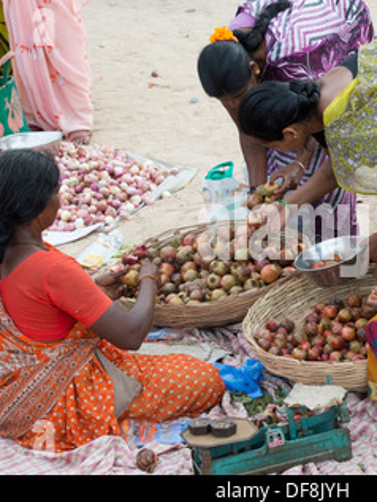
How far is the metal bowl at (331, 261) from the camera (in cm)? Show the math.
Endpoints: (294, 267), (367, 245)
Real size ≈ 38.5 cm
Size in the image = sqrt((367 - 294)^2 + (267 - 245)^2) = 76 px
Focal length ≈ 760 px
Distance from the camera = focal length * real size / size in the image = 760 * 38.5 / 76 = 385.0 cm
